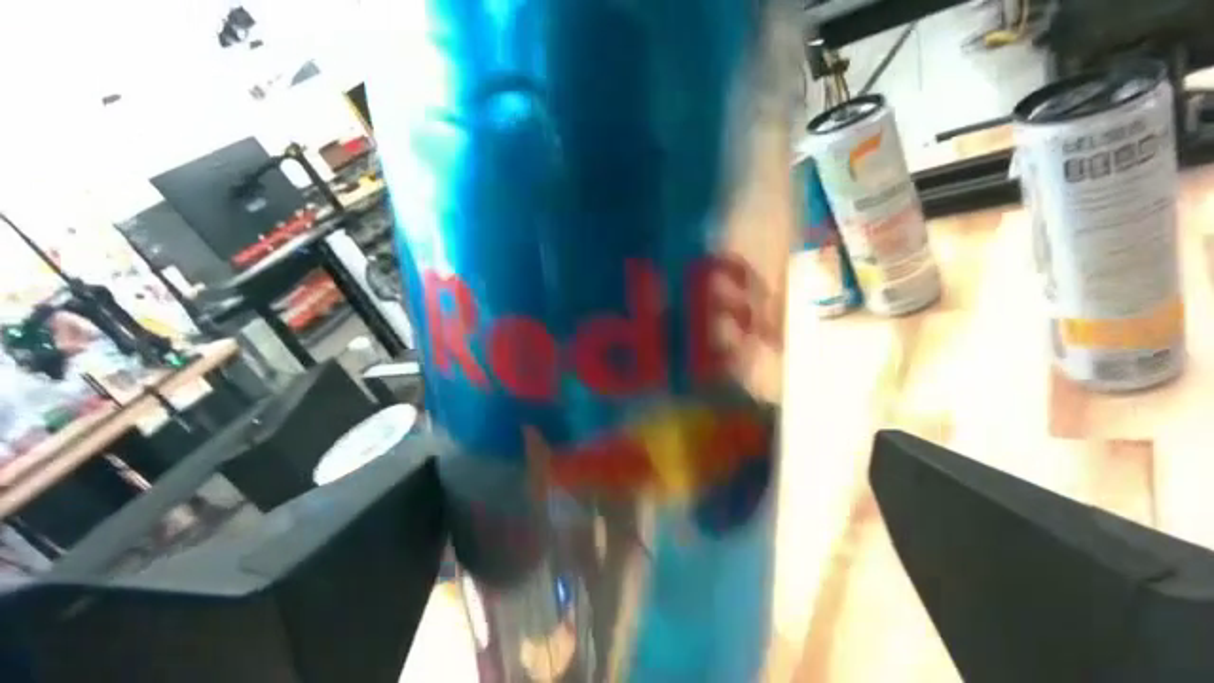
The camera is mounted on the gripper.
the white can at (1093, 122) longest visible dimension ... 6 inches
the white can at (1093, 122) camera distance ... 10 inches
